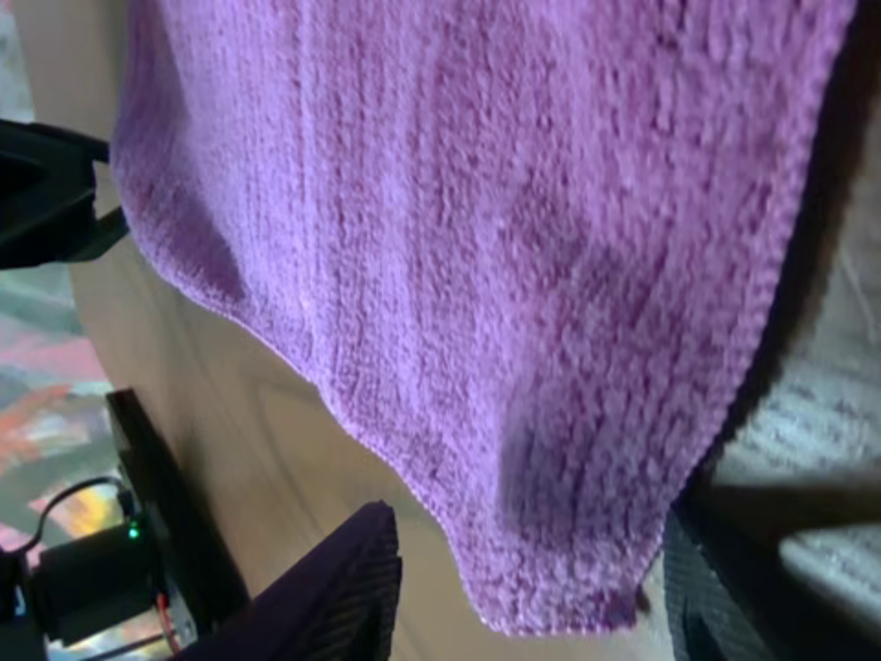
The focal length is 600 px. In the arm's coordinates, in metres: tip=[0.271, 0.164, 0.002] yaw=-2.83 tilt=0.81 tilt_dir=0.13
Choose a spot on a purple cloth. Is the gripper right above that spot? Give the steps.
Purple cloth: pixel (465, 186)
Spot straight below the gripper: (564, 522)
Error right in the picture ≈ -0.032 m
Error up in the picture ≈ 0.053 m
Picture right, in the arm's axes = (cos(yaw), sin(yaw)) = (cos(-2.83), sin(-2.83)) = (-0.952, -0.307)
Picture up, in the arm's axes = (-sin(yaw), cos(yaw)) = (0.307, -0.952)
Move = error right × picture right + error up × picture up = -0.032 × (-0.952, -0.307) + 0.053 × (0.307, -0.952) = (0.047, -0.041) m
Goal = tip + move = (0.271, 0.164) + (0.047, -0.041) = (0.318, 0.123) m
Distance to move = √(0.047² + (-0.041)²) = 0.062 m
Lined up (within 0.02 m)? 0.062 ≥ 0.02, so no
